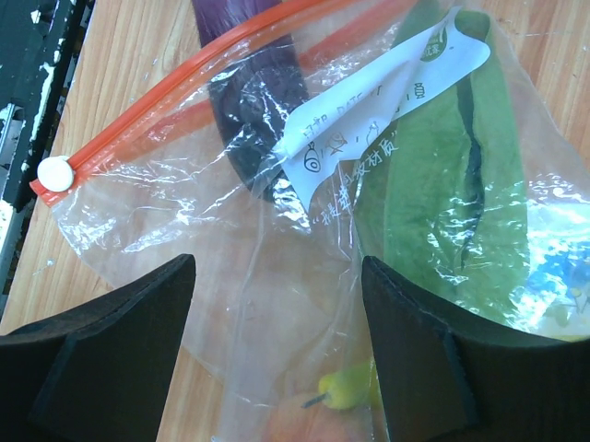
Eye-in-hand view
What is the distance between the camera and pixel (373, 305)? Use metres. Approximately 0.132 metres.
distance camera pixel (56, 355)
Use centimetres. About 6.3 centimetres from the camera.
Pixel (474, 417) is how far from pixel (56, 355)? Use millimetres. Somewhere around 75 millimetres.
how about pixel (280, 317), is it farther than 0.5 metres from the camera No.
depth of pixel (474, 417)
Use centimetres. 6.4 centimetres from the camera.
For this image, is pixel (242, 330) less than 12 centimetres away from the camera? No.
